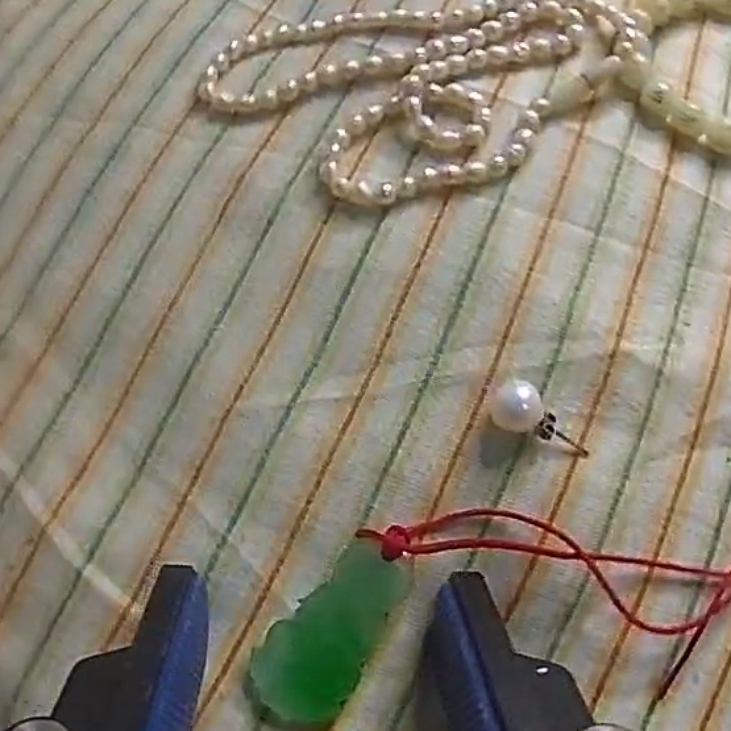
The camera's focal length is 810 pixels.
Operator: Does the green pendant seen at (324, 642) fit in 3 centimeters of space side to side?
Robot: yes
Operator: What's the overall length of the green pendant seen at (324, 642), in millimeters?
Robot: roughly 33 millimeters
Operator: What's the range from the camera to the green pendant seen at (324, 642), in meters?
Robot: roughly 0.122 meters
